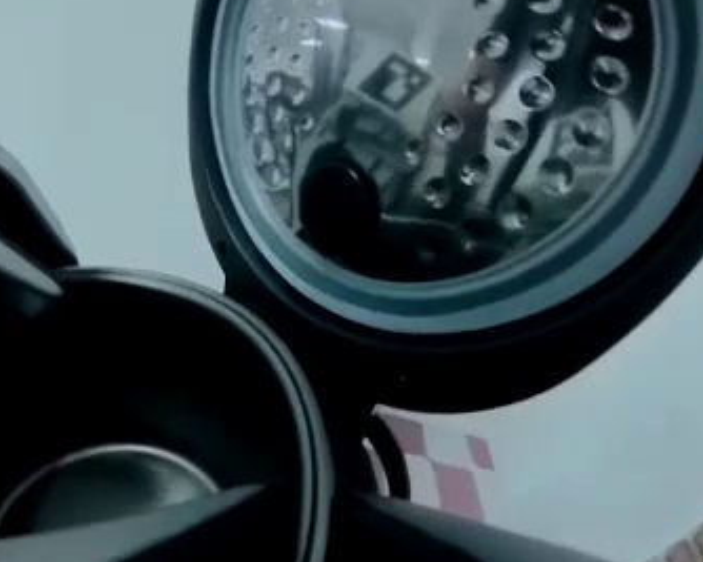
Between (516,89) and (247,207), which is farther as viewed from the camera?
(247,207)

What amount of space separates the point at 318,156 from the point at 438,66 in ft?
0.221

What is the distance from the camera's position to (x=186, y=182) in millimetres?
320

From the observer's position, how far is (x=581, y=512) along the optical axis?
0.353 metres

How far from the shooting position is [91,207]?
0.329m

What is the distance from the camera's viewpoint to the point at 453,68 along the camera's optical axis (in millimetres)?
106

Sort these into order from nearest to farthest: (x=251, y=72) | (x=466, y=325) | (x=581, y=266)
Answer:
(x=581, y=266)
(x=466, y=325)
(x=251, y=72)

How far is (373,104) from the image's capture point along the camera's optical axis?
129 mm

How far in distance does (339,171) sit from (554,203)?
3.51 inches

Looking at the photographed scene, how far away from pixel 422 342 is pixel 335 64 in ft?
0.419

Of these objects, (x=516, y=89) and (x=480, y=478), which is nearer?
(x=516, y=89)

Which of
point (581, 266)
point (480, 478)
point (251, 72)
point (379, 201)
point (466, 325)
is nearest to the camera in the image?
point (581, 266)

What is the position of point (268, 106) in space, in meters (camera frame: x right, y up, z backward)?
(-0.044, 0.098, -0.167)

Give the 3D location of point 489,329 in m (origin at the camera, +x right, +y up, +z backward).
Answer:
(0.048, -0.016, -0.106)

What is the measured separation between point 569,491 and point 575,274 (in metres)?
0.515

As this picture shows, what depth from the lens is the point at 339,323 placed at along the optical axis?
0.492 ft

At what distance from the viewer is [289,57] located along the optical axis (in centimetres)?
15.1

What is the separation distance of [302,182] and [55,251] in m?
0.157

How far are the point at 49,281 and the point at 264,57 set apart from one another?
0.172 metres

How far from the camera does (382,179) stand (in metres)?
0.134

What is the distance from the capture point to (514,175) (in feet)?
0.331

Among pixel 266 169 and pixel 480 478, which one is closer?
pixel 266 169

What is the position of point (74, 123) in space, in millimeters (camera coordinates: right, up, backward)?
(-322, 207, -291)
